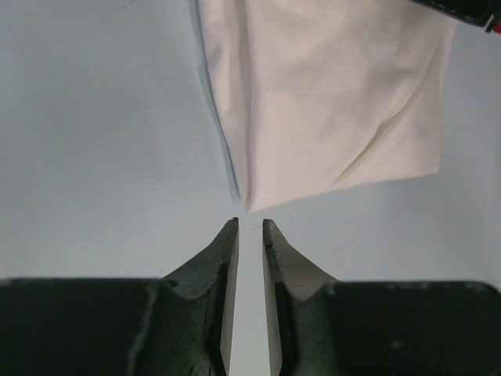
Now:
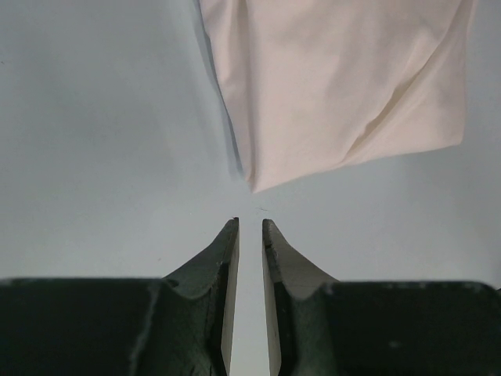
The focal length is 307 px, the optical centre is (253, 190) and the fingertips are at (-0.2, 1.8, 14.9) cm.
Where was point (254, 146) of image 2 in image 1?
[250, 173]
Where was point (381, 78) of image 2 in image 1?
[366, 118]
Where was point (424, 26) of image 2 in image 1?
[404, 76]
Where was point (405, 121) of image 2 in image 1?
[388, 153]
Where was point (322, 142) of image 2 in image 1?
[313, 170]
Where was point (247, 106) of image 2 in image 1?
[245, 137]
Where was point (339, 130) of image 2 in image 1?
[328, 160]
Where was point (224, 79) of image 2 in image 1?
[224, 112]
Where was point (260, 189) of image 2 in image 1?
[255, 209]
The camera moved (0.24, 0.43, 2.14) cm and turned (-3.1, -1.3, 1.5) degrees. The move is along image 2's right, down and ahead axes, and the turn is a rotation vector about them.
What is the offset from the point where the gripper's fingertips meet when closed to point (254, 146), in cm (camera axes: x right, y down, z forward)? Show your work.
In image 1: (250, 173)
Lens distortion: small
Without the rotation = (250, 173) rotated by (3.1, 1.3, -1.5) degrees = (256, 156)
Disparity in y = 156 − 146 = 10 px
Pixels from centre = 156 − 190 = -34 px
Depth = (focal length × move down − pixels from centre × move ahead) / disparity = (307 × 0.43 − (-34) × 2.14) / 10 = (132.01 − (-72.76)) / 10 = 204.77 / 10 = 20.5 cm
Right of the camera = (x − centre x) × depth / focal length = (254 − 253) × 20.5 / 307 = 0.1 cm
Down from the camera = (y − centre y) × depth / focal length = (146 − 190) × 20.5 / 307 = -2.9 cm
Offset = (right, down, depth) − fingertips = (0.1, -2.9, 20.5) − (-0.2, 1.8, 14.9) = (0.3, -4.7, 5.6) cm
Between the fingers? no
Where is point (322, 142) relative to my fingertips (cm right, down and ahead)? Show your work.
In image 1: (313, 170)
Lens distortion: small
Without the rotation = (313, 170) rotated by (3.1, 1.3, -1.5) degrees = (320, 151)
Disparity in y = 151 − 142 = 9 px, too small to triangulate
Estimated depth ≈ 20.4 cm
Right of the camera = (x − centre x) × depth / focal length = (322 − 253) × 20.4 / 307 = 4.6 cm
Down from the camera = (y − centre y) × depth / focal length = (142 − 190) × 20.4 / 307 = -3.2 cm
Offset = (right, down, depth) − fingertips = (4.6, -3.2, 20.4) − (-0.2, 1.8, 14.9) = (4.8, -5.0, 5.5) cm
Between the fingers? no
